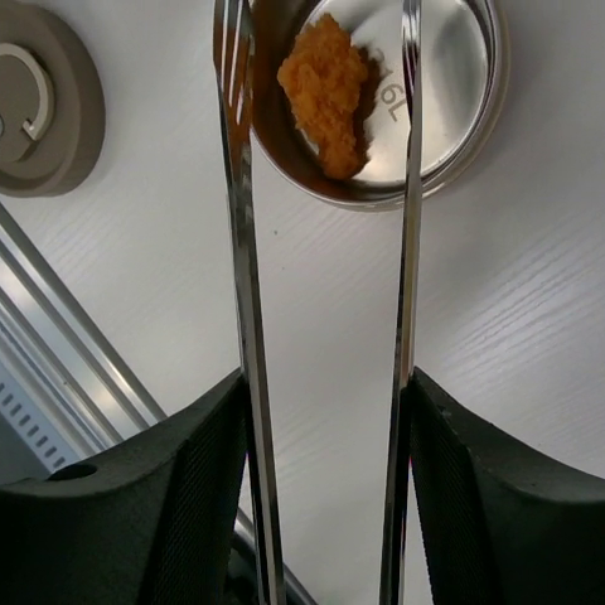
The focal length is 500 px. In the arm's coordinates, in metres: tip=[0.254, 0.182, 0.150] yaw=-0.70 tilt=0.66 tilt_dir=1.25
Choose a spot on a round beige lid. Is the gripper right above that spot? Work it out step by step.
Round beige lid: pixel (18, 85)
Going straight down, the gripper lands at: (395, 280)
Error right in the picture ≈ -0.230 m
Error up in the picture ≈ 0.107 m
Picture right, in the arm's axes = (cos(yaw), sin(yaw)) = (cos(-0.70), sin(-0.70)) = (0.765, -0.644)
Picture up, in the arm's axes = (-sin(yaw), cos(yaw)) = (0.644, 0.765)
Move = error right × picture right + error up × picture up = -0.230 × (0.765, -0.644) + 0.107 × (0.644, 0.765) = (-0.107, 0.230) m
New position = tip + move = (0.254, 0.182) + (-0.107, 0.230) = (0.147, 0.412) m
Distance to move = √((-0.107)² + 0.230²) = 0.254 m
Lined up (within 0.02 m)? 0.254 ≥ 0.02, so no
